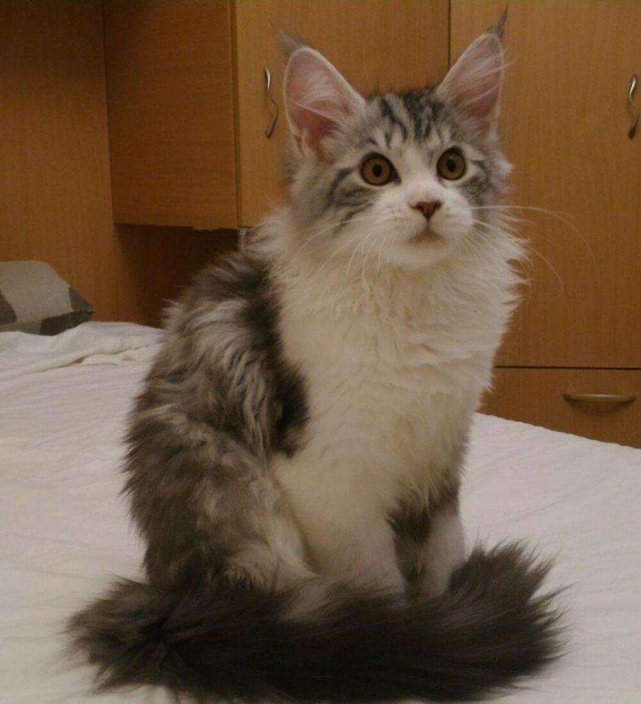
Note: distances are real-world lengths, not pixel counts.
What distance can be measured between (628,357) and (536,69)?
1.11m

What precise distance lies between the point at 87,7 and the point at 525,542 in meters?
3.13

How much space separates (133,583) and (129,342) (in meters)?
1.79

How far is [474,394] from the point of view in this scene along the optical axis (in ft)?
3.74

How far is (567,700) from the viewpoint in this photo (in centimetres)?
88

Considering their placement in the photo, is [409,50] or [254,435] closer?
[254,435]

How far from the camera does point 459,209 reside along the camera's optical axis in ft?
3.52

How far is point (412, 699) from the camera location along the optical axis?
0.87 m

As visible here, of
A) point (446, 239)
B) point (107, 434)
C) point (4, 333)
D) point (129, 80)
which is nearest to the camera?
point (446, 239)

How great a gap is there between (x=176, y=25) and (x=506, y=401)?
6.19ft

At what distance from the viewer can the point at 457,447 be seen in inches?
46.7

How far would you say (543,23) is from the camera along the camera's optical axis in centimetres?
292

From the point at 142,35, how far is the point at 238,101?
0.78m

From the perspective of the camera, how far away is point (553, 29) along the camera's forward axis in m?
2.92

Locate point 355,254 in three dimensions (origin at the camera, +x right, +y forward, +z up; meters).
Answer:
(0.05, 1.12, 0.14)

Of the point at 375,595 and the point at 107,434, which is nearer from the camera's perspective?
the point at 375,595

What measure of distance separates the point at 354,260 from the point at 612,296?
2137 millimetres

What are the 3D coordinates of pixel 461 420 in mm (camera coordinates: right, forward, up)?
(199, 1142, -96)

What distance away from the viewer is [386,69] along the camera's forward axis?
312cm

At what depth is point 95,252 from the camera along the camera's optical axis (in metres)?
3.68

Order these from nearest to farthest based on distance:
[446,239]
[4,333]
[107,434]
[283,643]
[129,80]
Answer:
[283,643] → [446,239] → [107,434] → [4,333] → [129,80]

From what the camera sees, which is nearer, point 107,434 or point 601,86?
point 107,434

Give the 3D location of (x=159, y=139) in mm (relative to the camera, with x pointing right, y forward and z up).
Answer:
(-649, 3266, 856)
